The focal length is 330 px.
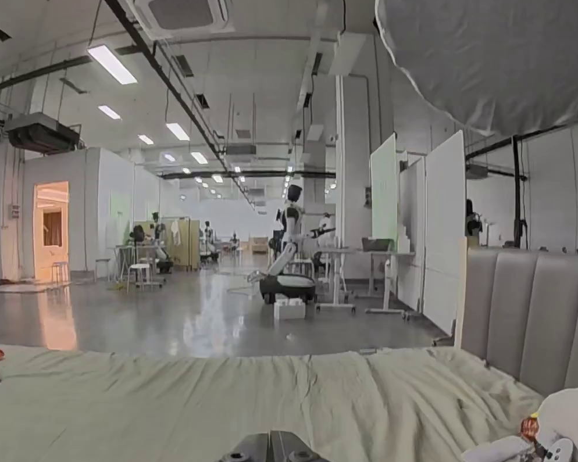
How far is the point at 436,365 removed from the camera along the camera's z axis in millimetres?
824

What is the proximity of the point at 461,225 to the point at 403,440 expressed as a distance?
7.690ft

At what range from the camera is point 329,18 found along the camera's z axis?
4711 millimetres

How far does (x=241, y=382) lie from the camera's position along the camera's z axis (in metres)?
0.760

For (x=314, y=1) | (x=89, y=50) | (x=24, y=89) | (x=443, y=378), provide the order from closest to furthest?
(x=443, y=378)
(x=89, y=50)
(x=314, y=1)
(x=24, y=89)

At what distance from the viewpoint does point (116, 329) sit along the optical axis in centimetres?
295.2

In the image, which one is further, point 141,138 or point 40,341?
point 141,138

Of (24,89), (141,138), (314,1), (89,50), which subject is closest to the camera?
(89,50)

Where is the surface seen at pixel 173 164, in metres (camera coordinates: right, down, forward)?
(-2.733, -1.661, 7.604)

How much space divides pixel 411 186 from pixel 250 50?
14.453 feet

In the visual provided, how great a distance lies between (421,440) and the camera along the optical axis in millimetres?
482

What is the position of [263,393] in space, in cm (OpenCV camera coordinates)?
(-5.9, 37.4, 69.6)

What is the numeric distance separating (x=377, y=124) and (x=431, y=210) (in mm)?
3379

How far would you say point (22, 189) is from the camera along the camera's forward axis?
19.715 ft

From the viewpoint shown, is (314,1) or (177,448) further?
(314,1)

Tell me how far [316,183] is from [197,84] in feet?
11.654

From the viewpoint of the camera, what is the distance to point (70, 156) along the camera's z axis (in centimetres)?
623.7

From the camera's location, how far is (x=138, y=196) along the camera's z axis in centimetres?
718.7

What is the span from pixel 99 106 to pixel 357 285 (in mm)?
6632

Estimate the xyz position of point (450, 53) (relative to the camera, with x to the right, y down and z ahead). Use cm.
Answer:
(53.3, -61.8, 94.3)

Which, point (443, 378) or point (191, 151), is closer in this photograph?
point (443, 378)

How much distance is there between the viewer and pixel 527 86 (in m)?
0.871

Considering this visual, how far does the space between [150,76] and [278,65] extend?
2.589 m
